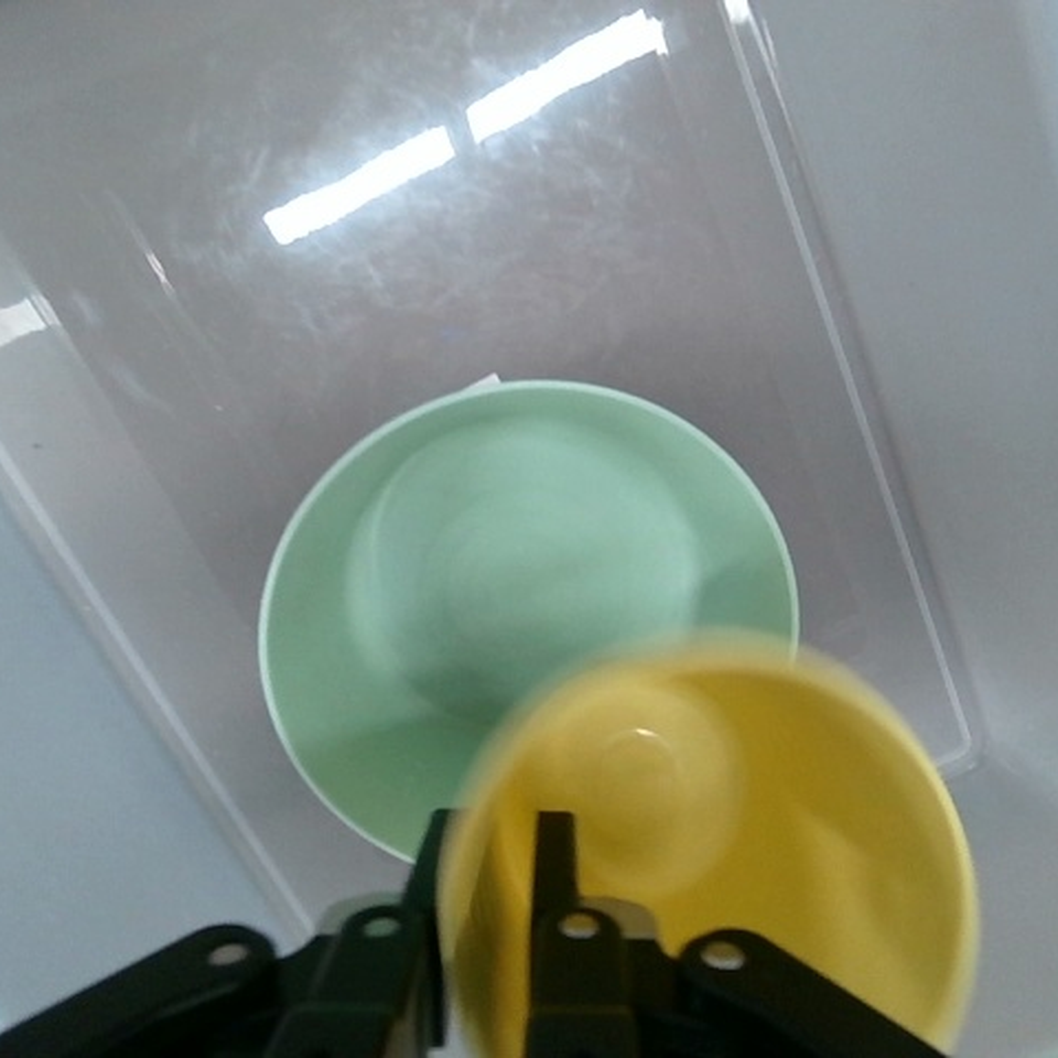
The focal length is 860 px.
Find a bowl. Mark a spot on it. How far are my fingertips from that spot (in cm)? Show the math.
Where the fingertips would meet: pixel (502, 861), depth ~ 16.4 cm
Bowl: pixel (505, 574), depth ~ 23.3 cm
Ahead = object depth - fingertip depth = 23.3 - 16.4 = 6.9 cm
Right of the fingertips ~ -0.3 cm
Down from the fingertips ~ -5.3 cm
Straight-line distance = sqrt(ahead**2 + right**2 + down**2) = sqrt(6.9**2 + (-0.3)**2 + (-5.3)**2) = 8.7 cm
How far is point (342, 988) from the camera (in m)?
0.10
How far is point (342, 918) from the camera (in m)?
0.12
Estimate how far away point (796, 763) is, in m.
0.18
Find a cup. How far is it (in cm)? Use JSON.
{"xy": [748, 862], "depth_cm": 18.7}
